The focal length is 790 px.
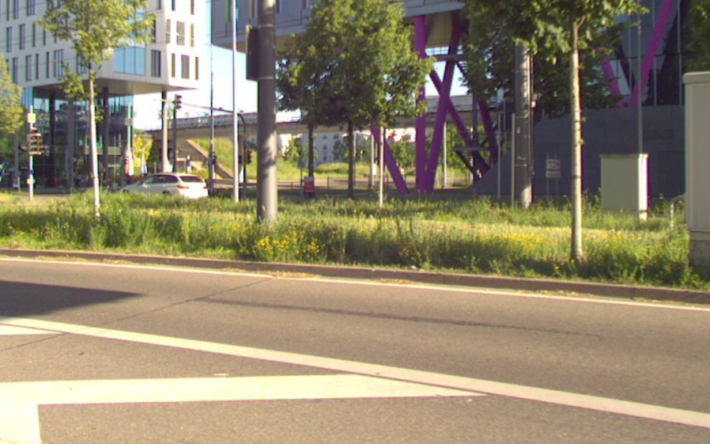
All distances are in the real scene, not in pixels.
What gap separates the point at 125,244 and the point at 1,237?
3.08 m

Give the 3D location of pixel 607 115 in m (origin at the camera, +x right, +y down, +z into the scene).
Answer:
(14.28, -6.01, 46.30)

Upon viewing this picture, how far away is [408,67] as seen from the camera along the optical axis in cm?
2357

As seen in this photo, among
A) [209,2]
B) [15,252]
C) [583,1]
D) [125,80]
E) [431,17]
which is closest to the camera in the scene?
[583,1]

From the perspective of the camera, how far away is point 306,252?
10.7 metres

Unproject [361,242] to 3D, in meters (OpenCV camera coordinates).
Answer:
(0.06, 0.25, 10.72)

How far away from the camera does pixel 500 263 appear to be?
9.30 m

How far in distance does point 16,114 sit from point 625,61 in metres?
34.7

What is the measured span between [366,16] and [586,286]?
36.1m

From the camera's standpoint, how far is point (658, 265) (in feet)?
29.3

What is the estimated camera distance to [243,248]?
37.6 ft

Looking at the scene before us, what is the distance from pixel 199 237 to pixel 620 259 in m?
6.21

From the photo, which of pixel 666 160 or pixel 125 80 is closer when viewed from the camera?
pixel 666 160

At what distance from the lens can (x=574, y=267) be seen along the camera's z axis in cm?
933

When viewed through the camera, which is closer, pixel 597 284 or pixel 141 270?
pixel 597 284

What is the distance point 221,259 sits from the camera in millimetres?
10769

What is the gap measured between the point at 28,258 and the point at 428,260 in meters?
6.38

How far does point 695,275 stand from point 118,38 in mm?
12076

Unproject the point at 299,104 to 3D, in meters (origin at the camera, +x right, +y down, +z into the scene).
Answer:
(-3.05, -6.15, 42.08)

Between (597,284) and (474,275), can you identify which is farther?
(474,275)

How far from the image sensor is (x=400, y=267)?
9719 millimetres

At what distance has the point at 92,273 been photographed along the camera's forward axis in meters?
10.4

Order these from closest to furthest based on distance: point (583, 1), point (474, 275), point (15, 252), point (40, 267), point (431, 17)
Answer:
point (474, 275) < point (583, 1) < point (40, 267) < point (15, 252) < point (431, 17)
